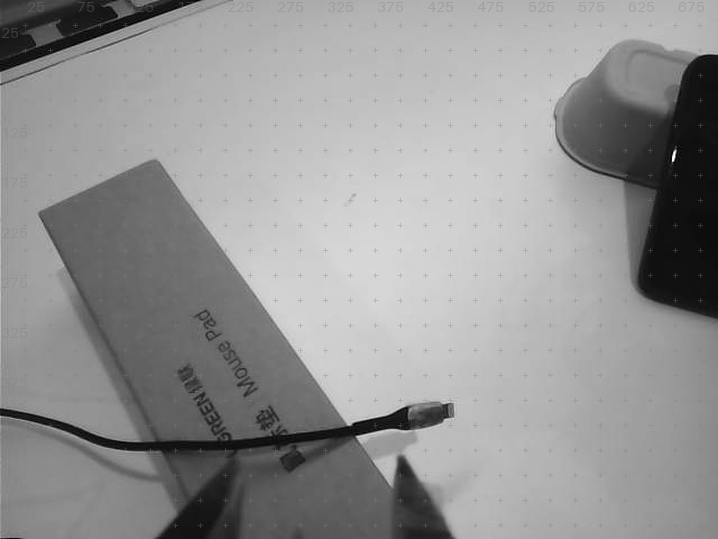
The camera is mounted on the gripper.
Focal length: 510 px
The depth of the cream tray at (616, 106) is 0.360 m.
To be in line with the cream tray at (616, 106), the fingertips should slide 0.181 m right.
